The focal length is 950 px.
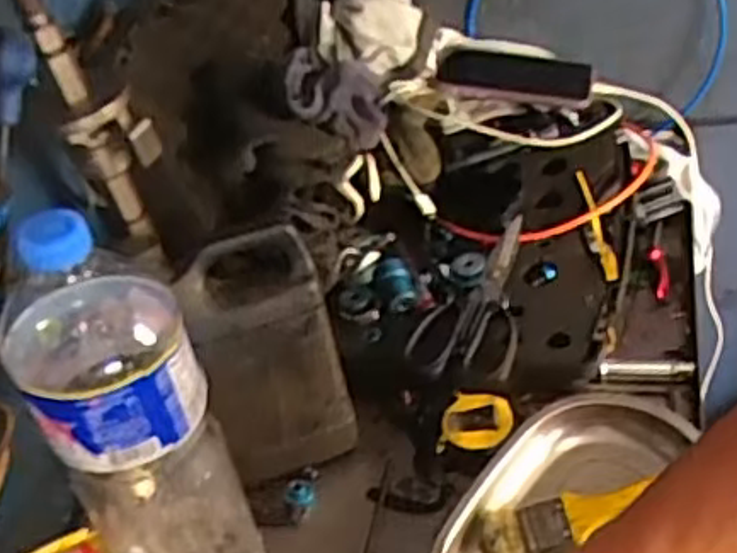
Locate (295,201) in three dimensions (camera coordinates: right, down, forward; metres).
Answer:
(-0.054, -0.057, 0.754)

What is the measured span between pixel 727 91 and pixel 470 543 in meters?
0.55

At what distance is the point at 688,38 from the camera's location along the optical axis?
934 millimetres

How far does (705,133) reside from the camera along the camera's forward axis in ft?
3.12

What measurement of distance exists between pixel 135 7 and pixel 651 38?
1.614 ft

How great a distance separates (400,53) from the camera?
0.91m

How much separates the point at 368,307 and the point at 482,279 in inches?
3.74

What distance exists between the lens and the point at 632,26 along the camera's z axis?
914 mm

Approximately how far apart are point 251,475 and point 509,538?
0.20 meters

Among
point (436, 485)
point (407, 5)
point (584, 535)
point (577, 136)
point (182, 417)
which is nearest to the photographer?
point (182, 417)

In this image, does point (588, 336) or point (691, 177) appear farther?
point (691, 177)

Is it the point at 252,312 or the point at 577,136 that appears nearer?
the point at 252,312

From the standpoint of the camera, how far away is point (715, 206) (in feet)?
2.91

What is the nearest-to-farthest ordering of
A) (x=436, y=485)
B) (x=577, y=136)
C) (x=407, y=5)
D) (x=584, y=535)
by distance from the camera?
(x=584, y=535) → (x=436, y=485) → (x=577, y=136) → (x=407, y=5)

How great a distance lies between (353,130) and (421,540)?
13.14 inches

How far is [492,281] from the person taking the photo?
749 mm

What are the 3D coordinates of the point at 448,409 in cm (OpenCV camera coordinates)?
(6.2, 10.2, 71.6)

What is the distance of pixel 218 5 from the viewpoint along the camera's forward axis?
32.84 inches

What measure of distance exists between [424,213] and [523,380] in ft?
0.63

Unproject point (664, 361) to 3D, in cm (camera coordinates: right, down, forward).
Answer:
(23.7, 6.8, 73.3)

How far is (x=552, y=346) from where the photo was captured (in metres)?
0.70

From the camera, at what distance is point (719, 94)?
36.41 inches

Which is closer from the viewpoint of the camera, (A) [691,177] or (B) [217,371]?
(B) [217,371]
